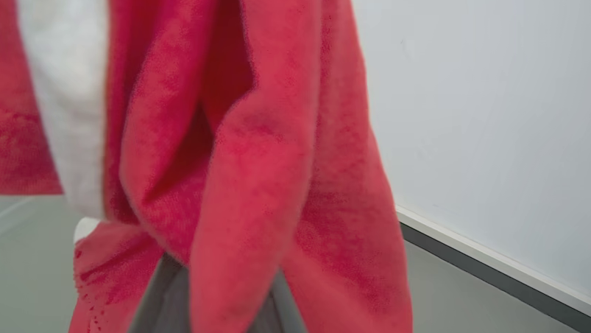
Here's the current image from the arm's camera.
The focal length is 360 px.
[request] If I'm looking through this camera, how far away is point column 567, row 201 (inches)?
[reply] Around 19 in.
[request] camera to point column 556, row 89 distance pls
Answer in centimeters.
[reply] Around 44 cm.
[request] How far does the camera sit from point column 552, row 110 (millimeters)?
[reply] Around 448 mm.
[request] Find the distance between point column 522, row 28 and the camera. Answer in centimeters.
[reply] Around 43 cm.
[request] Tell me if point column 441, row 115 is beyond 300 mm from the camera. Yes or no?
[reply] Yes.
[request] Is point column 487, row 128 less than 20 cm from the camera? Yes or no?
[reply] No.
